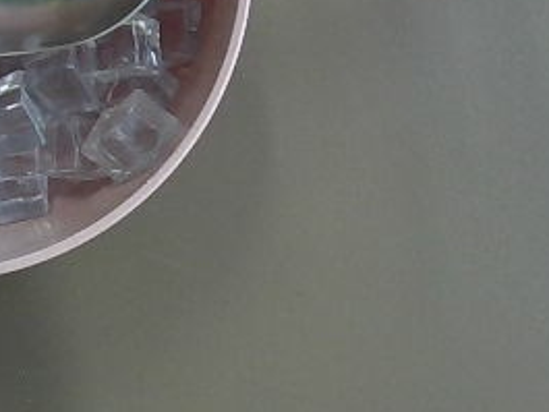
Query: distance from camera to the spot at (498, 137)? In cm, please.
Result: 39.6
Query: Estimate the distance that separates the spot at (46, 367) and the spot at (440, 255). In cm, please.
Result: 16.6
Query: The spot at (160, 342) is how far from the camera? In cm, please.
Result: 38.6
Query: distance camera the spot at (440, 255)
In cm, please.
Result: 39.4
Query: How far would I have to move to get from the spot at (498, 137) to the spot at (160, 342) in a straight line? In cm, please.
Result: 16.0
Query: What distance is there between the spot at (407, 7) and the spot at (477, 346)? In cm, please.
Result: 14.1
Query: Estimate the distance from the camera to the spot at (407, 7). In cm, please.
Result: 39.3
